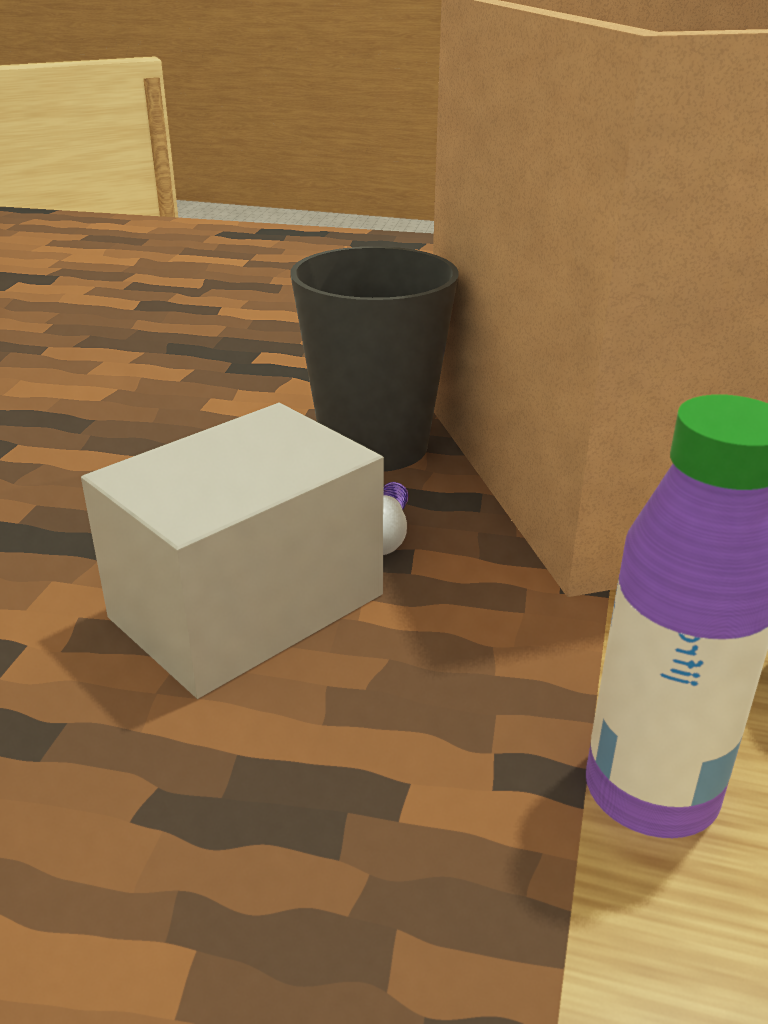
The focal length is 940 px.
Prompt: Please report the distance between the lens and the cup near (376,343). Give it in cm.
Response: 45.4

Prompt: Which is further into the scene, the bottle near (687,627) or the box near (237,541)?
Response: box

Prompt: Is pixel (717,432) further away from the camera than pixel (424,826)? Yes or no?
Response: No

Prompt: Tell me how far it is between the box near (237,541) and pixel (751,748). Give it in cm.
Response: 19.9

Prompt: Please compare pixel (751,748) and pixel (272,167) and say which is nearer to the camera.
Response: pixel (751,748)

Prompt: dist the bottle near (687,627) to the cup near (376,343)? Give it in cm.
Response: 24.2

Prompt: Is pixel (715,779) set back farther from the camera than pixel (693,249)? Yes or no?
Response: No

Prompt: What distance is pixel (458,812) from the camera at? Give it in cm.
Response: 31.2

